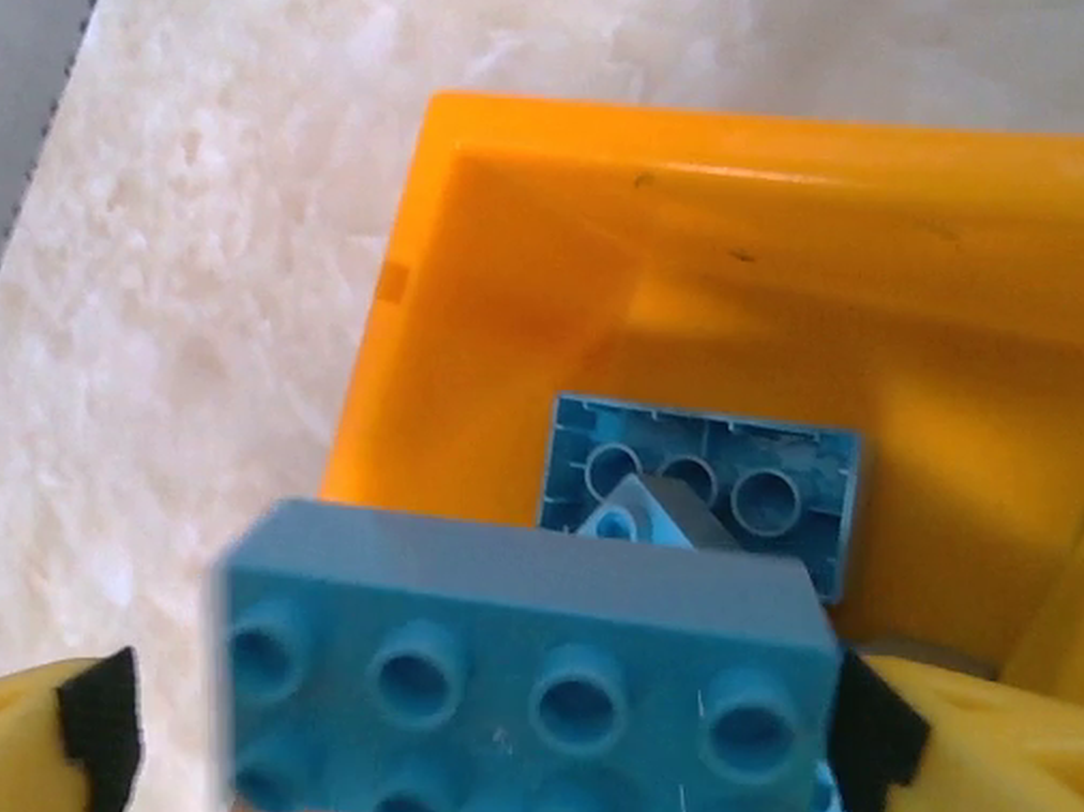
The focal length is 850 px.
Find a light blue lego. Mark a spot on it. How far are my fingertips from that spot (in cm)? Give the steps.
Where the fingertips would meet: at (481, 700), depth ≈ 9.3 cm
Light blue lego: at (530, 684), depth ≈ 8.3 cm
Ahead = object depth − fingertip depth = 8.3 − 9.3 = -1.0 cm
Right of the fingertips ≈ 0.5 cm
Down from the fingertips ≈ -0.5 cm
Total distance = √(ahead² + right² + down²) = √((-1.0)² + 0.5² + (-0.5)²) = 1.2 cm
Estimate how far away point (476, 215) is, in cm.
14.9
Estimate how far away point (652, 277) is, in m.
0.193
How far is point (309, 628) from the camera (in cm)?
8.7
